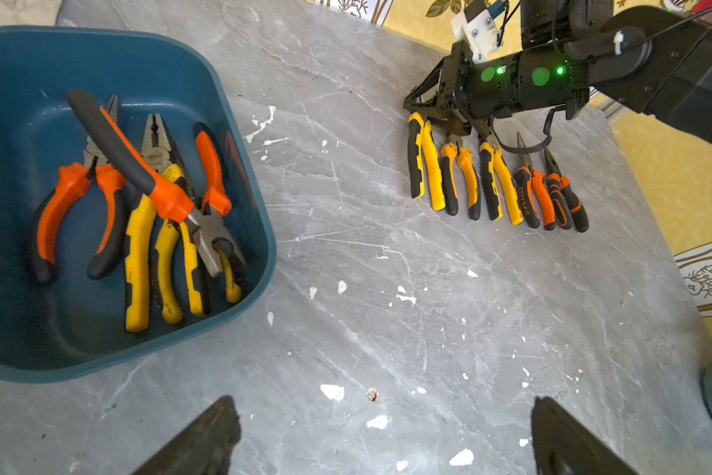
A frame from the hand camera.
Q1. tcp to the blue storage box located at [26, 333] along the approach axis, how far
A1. about 3.4 inches

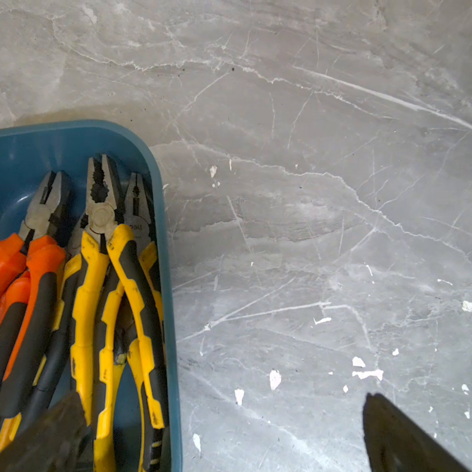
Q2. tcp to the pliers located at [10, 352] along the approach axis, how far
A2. about 2.8 inches

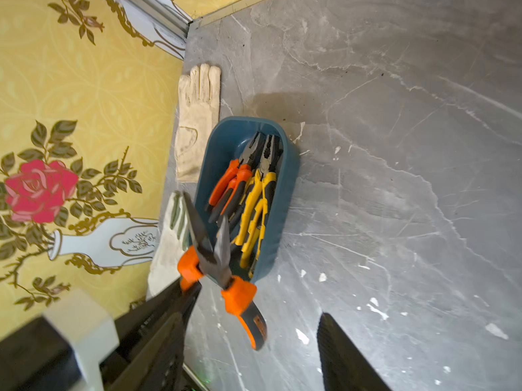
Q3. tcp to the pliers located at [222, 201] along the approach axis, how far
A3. about 10.7 inches

